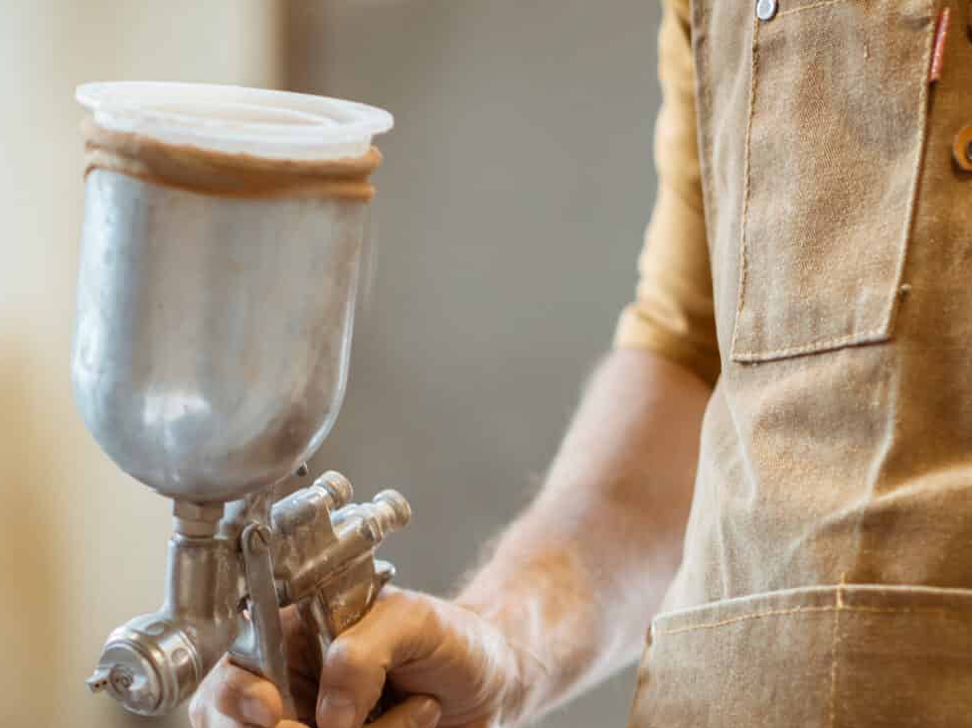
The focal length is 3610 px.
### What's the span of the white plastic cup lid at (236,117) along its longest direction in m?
0.12

